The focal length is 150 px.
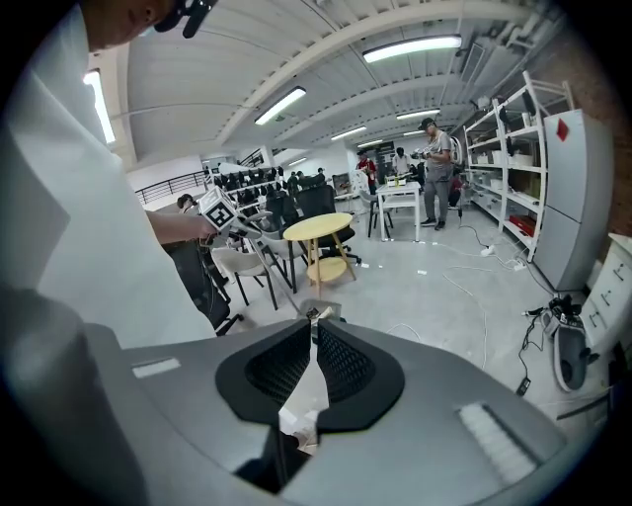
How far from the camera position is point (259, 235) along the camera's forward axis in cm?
45.6

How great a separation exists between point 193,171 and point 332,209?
8334mm

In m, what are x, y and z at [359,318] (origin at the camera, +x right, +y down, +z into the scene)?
(0.337, 0.569, 1.097)

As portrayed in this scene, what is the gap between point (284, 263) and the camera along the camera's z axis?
1.899 m

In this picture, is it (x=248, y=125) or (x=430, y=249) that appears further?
(x=248, y=125)

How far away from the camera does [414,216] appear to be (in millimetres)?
2781

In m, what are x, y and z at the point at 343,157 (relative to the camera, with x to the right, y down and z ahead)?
(1.029, -3.578, 5.423)

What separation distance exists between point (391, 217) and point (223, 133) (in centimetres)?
406.4

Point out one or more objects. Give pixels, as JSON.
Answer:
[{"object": "dustpan", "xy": [318, 316]}]

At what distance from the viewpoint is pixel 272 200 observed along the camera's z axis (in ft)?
7.884

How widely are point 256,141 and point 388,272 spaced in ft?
14.567

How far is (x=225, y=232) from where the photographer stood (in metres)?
0.366

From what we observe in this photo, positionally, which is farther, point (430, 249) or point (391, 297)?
point (430, 249)

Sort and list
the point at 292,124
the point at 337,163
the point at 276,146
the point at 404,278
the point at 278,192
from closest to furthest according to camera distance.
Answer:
the point at 404,278 → the point at 278,192 → the point at 292,124 → the point at 276,146 → the point at 337,163

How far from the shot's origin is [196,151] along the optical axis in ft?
7.789

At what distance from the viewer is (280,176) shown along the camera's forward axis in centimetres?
378.4

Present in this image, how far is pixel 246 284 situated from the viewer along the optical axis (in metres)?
1.987

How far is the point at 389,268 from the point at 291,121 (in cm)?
407.6
